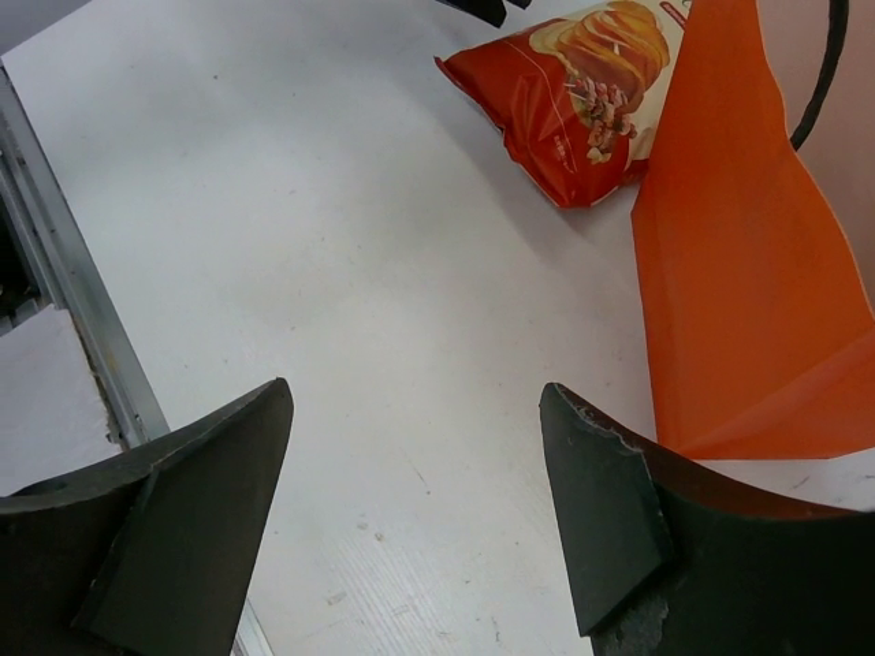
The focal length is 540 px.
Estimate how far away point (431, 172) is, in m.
0.504
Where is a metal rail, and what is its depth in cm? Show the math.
Location: (69, 302)
Edges: (31, 271), (86, 246)
Apparent size = √((86 - 31)² + (271 - 246)²) = 60 px
Actual size ≈ 6.2 cm
Depth = focal length × actual size / apparent size = 540 × 6.2 / 60 = 55.8 cm
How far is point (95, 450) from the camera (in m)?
0.457
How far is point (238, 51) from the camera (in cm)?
60.8
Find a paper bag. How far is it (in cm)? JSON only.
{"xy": [738, 274], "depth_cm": 22.3}
